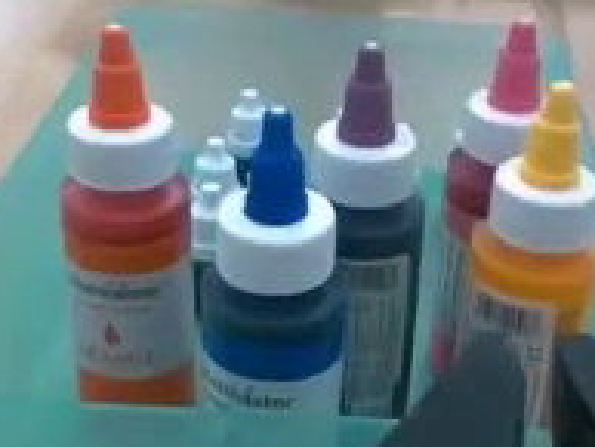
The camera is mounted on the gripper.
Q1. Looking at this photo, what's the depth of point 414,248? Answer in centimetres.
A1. It's roughly 27.1 cm from the lens.

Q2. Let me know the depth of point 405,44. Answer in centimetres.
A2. Roughly 43.0 cm from the viewpoint.

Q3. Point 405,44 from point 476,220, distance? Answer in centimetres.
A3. My estimate is 16.5 cm.

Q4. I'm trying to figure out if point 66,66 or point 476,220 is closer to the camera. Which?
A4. The closer one is point 476,220.

